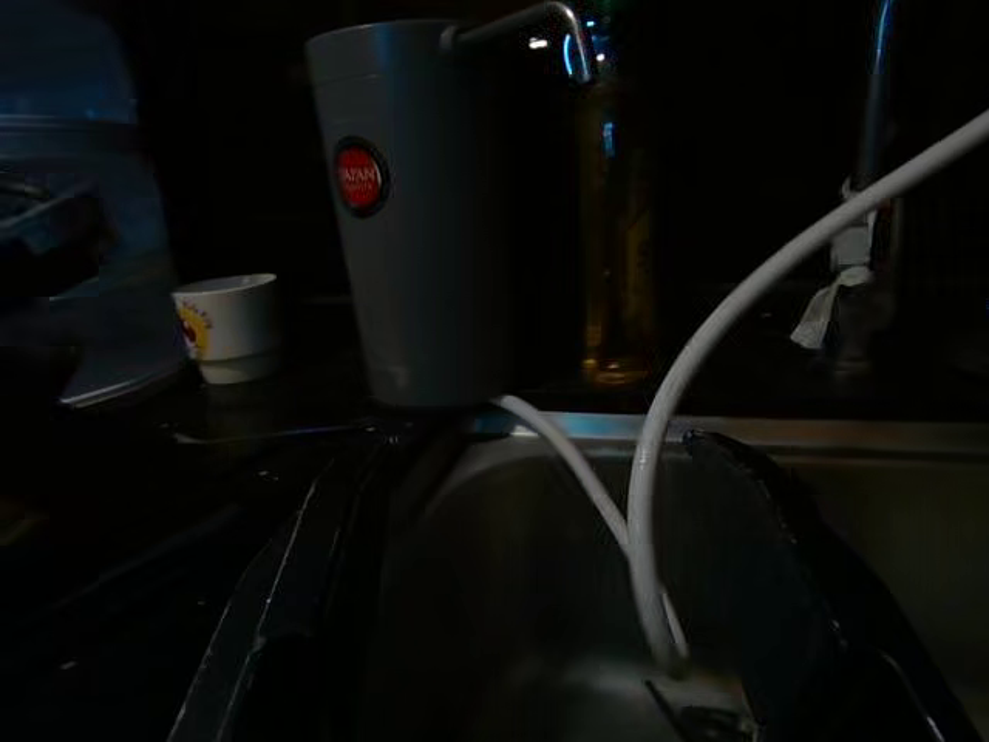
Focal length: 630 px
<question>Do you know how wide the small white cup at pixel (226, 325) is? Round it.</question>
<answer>3 inches</answer>
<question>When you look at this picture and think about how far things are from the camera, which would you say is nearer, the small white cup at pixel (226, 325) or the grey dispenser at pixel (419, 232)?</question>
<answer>The grey dispenser</answer>
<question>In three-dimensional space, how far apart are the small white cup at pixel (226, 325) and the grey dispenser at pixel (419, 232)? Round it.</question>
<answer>8 inches</answer>
